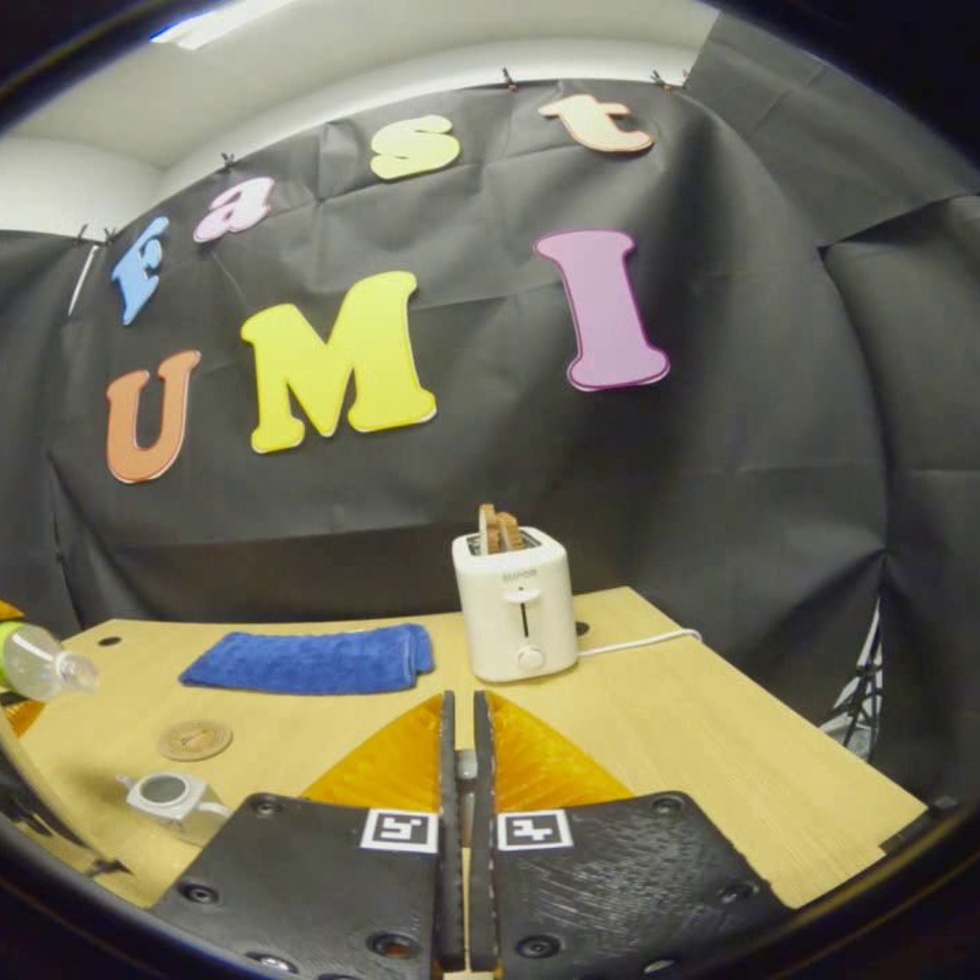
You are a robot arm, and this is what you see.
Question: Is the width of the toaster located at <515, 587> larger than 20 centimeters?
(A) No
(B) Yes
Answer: (A) No

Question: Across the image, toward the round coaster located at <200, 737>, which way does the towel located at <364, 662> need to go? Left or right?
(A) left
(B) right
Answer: (A) left

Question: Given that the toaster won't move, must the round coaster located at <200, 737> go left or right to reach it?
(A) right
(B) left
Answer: (A) right

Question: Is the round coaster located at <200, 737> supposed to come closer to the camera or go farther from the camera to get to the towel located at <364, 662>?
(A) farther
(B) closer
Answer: (A) farther

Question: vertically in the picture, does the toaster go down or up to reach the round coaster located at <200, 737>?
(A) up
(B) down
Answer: (B) down

